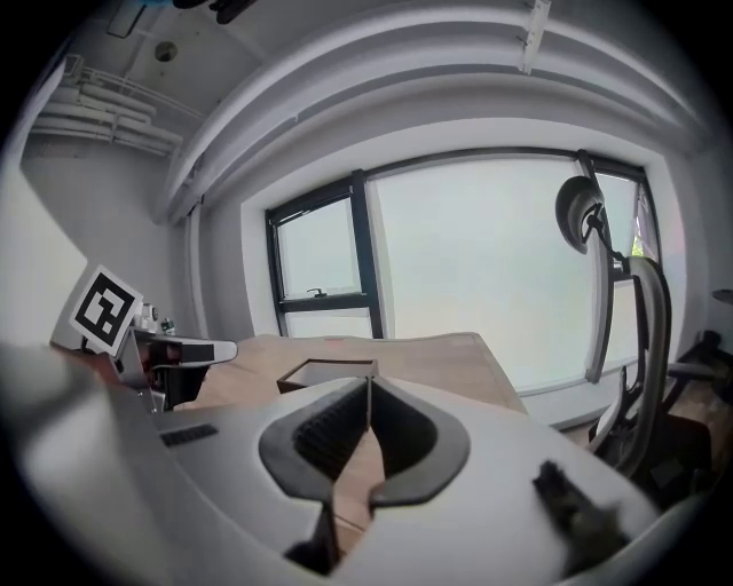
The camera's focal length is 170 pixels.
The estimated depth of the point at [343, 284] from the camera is one hundred thirty-one centimetres.
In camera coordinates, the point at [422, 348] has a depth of sixty-four centimetres.
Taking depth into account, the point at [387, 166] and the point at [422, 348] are one hundred sixteen centimetres apart.
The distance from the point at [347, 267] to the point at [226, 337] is one hundred forty-three centimetres.
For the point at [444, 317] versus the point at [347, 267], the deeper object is the point at [347, 267].
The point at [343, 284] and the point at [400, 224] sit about sixty centimetres from each other.
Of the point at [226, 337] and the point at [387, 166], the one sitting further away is the point at [226, 337].
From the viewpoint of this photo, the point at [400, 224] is one hundred eleven centimetres away.
